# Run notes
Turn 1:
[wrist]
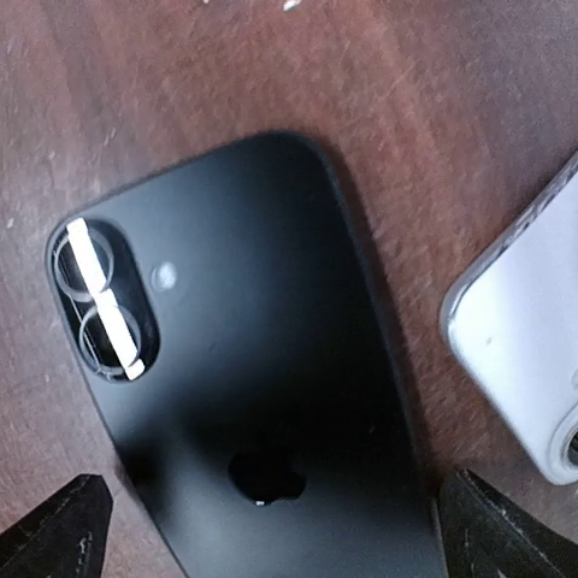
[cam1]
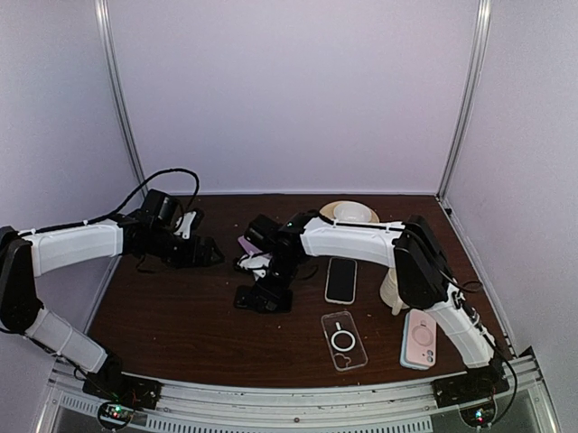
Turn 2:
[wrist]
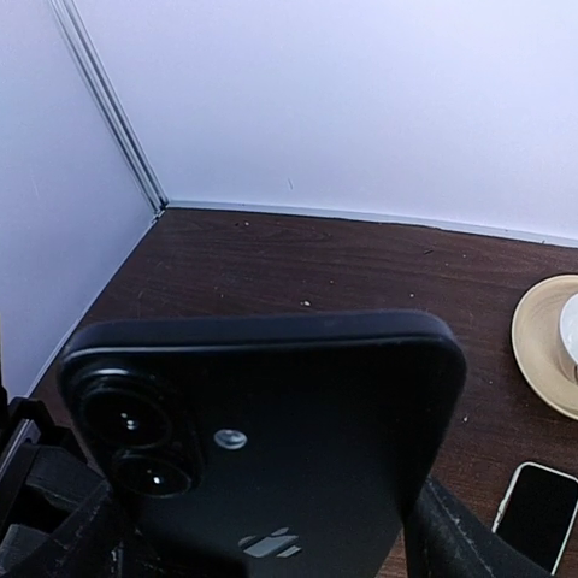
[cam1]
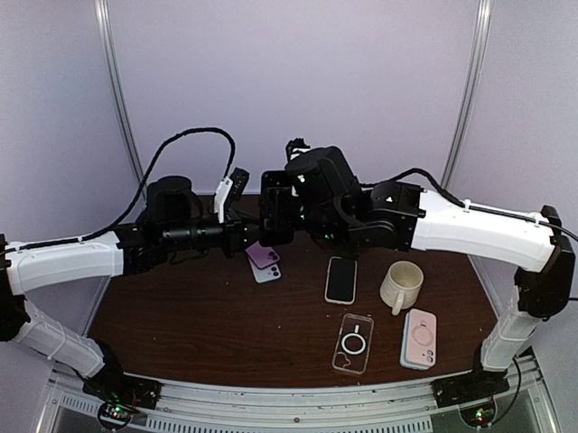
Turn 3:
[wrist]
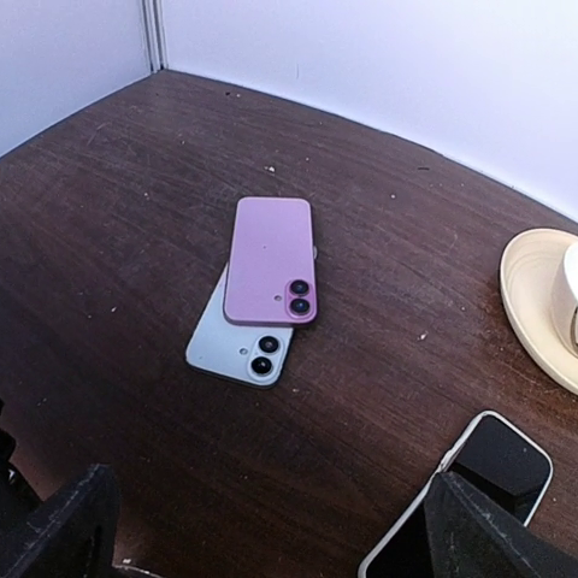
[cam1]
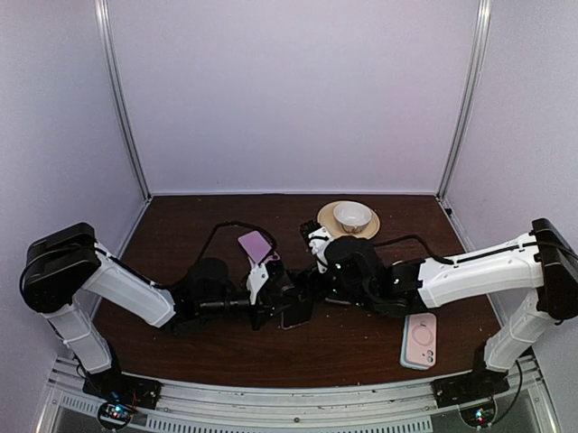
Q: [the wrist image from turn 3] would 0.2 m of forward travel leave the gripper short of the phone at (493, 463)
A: no
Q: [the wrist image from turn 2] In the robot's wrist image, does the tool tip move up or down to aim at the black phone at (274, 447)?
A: up
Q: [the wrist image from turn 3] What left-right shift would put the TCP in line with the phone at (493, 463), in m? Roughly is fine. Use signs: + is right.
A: +0.15
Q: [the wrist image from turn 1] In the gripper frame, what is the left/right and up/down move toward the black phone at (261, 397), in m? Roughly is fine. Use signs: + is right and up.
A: (+0.00, +0.03)
